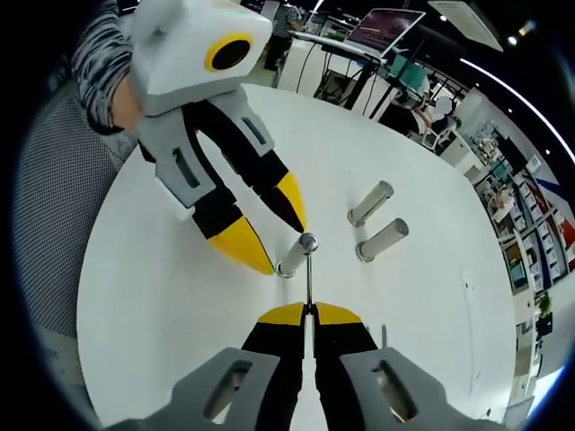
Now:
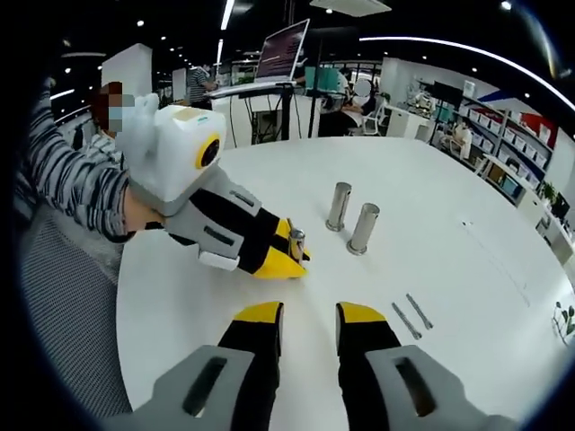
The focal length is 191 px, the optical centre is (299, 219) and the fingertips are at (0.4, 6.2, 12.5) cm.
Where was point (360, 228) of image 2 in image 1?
[379, 238]
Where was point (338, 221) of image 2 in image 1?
[361, 217]
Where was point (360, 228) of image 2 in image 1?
[380, 238]
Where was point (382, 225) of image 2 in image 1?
[400, 247]
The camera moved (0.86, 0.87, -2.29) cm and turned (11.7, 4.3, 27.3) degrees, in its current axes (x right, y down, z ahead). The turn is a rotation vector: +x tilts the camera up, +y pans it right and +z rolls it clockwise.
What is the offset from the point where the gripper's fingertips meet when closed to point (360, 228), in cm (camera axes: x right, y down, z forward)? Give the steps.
Match in image 1: (379, 238)
Lens distortion: too large to triangulate
Depth ≈ 20.4 cm
Right of the camera ≈ 6.8 cm
Down from the camera ≈ 1.0 cm
From the fingertips = (right, down, depth) − fingertips = (6.8, 1.0, 20.4) − (0.4, 6.2, 12.5) = (6.4, -5.2, 7.9) cm
Between the fingers? no
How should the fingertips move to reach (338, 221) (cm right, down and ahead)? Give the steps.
Match in image 1: (361, 217)
Lens distortion: too large to triangulate
Depth ≈ 24.5 cm
Right of the camera = (x − centre x) × depth / focal length = (338 − 299) × 24.5 / 191 = 5.0 cm
Down from the camera = (y − centre y) × depth / focal length = (221 − 219) × 24.5 / 191 = 0.3 cm
From the fingertips = (right, down, depth) − fingertips = (5.0, 0.3, 24.5) − (0.4, 6.2, 12.5) = (4.6, -5.9, 12.0) cm
Between the fingers? no
